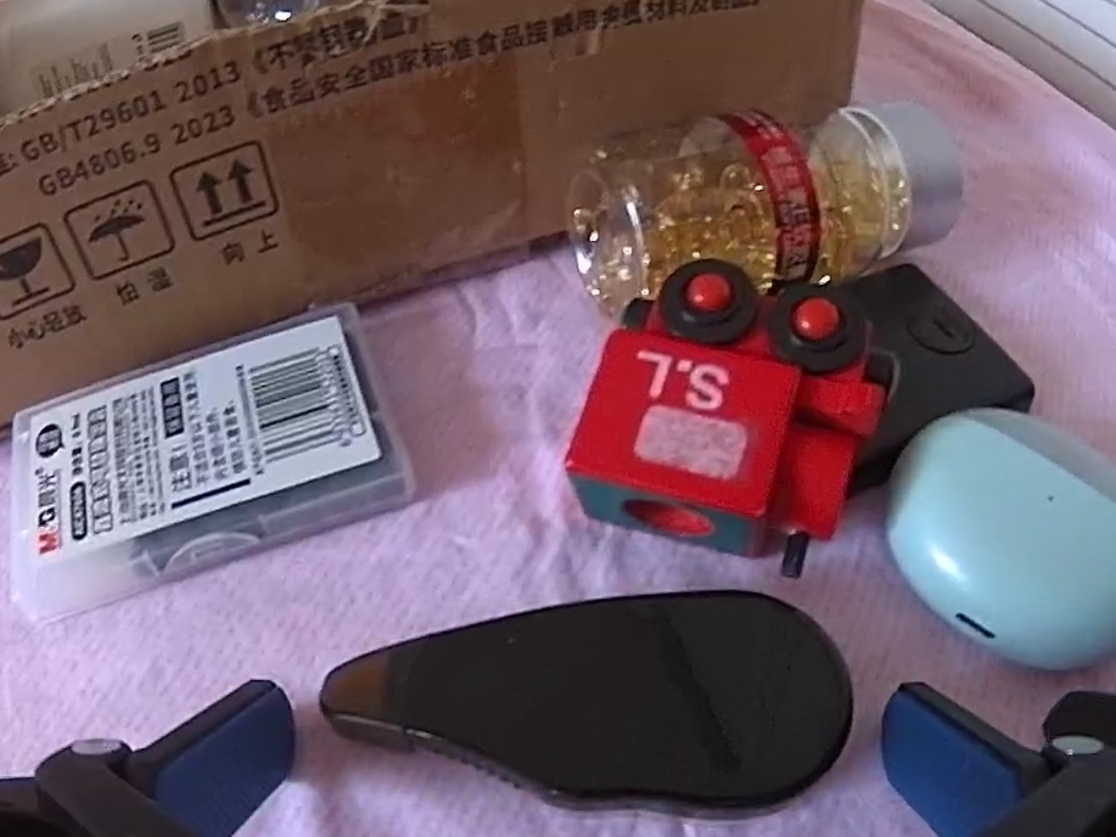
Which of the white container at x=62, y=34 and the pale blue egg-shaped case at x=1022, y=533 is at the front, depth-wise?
the pale blue egg-shaped case

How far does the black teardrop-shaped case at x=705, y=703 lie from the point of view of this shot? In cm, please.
roughly 14.3 centimetres

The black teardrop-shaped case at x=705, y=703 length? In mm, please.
roughly 88 millimetres

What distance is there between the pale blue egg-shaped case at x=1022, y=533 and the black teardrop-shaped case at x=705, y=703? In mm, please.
roughly 66 millimetres

